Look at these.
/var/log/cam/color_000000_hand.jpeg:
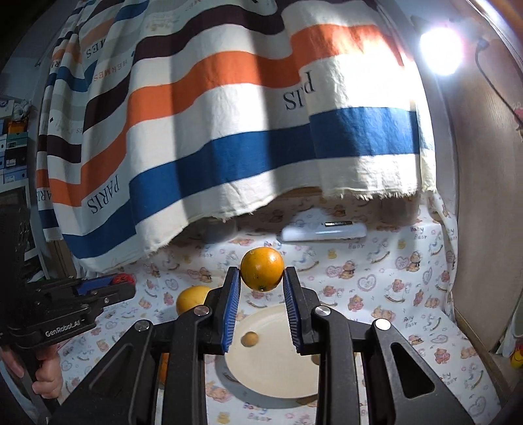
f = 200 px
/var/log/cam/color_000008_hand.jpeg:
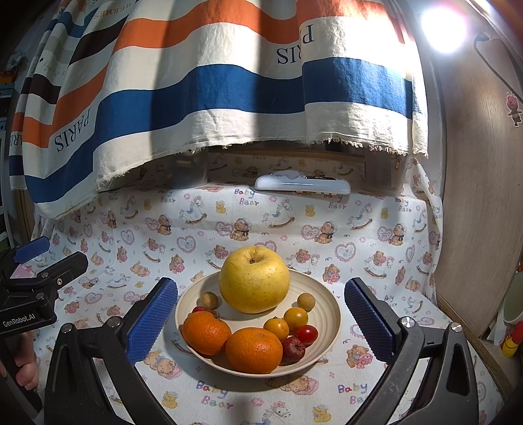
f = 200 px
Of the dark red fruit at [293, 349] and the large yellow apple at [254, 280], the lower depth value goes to the dark red fruit.
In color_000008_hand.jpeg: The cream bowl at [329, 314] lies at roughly 21.9 centimeters from the camera.
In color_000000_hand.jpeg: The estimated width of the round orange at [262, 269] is 2.6 centimeters.
